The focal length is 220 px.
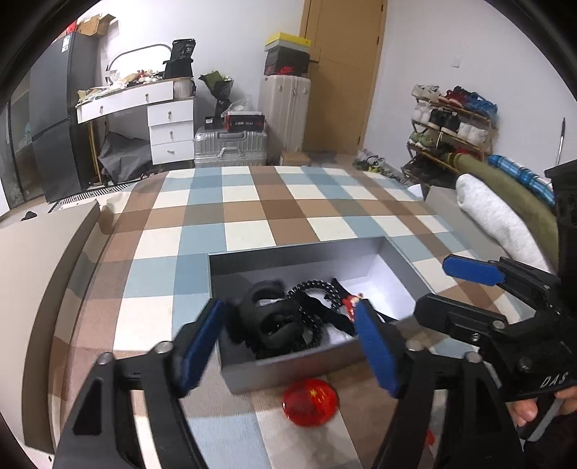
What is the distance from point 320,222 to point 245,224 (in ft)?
0.386

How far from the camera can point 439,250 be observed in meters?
0.338

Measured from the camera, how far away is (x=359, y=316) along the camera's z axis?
0.334 feet

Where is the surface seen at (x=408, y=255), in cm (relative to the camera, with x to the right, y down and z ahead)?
(18.9, 1.3, 31.6)

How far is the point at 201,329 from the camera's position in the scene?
81 millimetres

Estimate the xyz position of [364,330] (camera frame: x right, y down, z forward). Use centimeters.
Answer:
(3.5, 3.8, 9.3)

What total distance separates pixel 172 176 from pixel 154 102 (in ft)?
4.070

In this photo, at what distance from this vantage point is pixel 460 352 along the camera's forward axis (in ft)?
0.596

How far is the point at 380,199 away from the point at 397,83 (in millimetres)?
2012

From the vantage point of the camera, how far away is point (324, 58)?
1531 mm

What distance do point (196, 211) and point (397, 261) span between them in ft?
0.981

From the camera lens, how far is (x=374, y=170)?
5.538 ft

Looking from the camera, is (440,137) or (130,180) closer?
(440,137)

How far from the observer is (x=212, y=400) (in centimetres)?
13.7

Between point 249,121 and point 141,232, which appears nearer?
point 141,232

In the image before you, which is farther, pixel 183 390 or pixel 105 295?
pixel 105 295

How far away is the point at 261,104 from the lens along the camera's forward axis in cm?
154.8

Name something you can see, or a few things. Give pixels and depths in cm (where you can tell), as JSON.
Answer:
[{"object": "open grey box", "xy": [296, 260], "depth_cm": 20.8}, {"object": "red charm", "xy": [350, 301]}, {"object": "round red badge", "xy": [310, 400], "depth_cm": 14.2}, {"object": "checked cloth", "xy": [252, 202], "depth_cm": 37.6}, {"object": "black bead bracelet", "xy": [317, 285]}]
